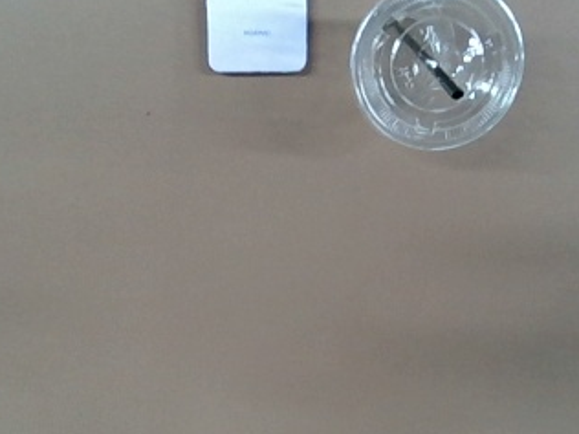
What's the camera depth reading for point (x=215, y=376)? Answer in a sentence.
=> The scene depth at point (x=215, y=376) is 61.9 centimeters.
Are the camera and point (x=229, y=189) more than 100 centimeters apart?
=> no
Let me know the depth of point (x=39, y=227). Answer in a sentence.
=> The scene depth at point (x=39, y=227) is 58.8 centimeters.
Not the pixel distance, the real one: how far is point (x=402, y=295) from point (x=39, y=227)? Answer in a sentence.
=> From point (x=402, y=295) to point (x=39, y=227) it is 30.9 centimeters.
Work out how far point (x=561, y=138) is from the camera's viewpoint. Answer in a sentence.
=> The range from the camera to point (x=561, y=138) is 56.2 centimeters.
distance from point (x=79, y=326) to point (x=229, y=167)? Answer in a sentence.
=> Measured in 3D, the distance from point (x=79, y=326) to point (x=229, y=167) is 19.4 centimeters.
Tell me how far it is between point (x=229, y=189) and point (x=561, y=138). Answer in a sentence.
=> The distance separating point (x=229, y=189) and point (x=561, y=138) is roughly 26.5 centimeters.
